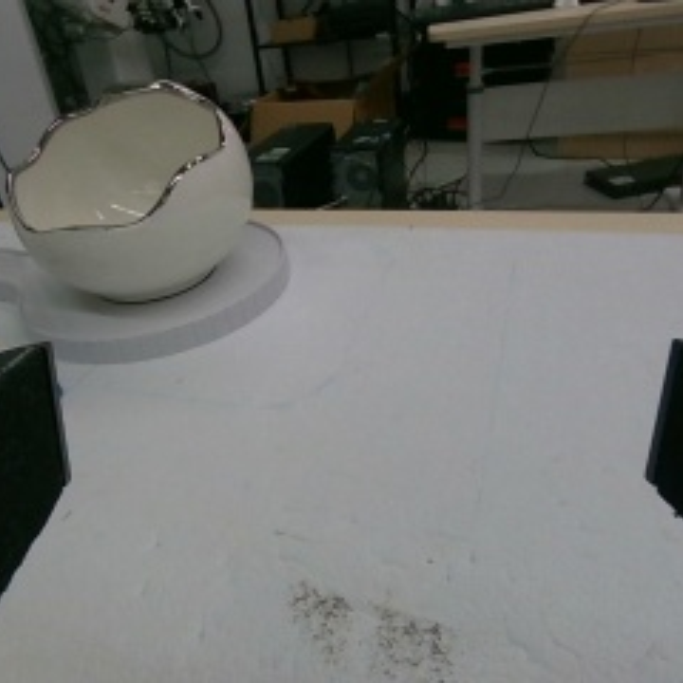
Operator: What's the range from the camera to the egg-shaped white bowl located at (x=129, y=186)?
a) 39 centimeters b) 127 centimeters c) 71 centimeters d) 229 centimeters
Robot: a
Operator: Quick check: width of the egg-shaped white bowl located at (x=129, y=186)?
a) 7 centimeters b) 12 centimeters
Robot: b
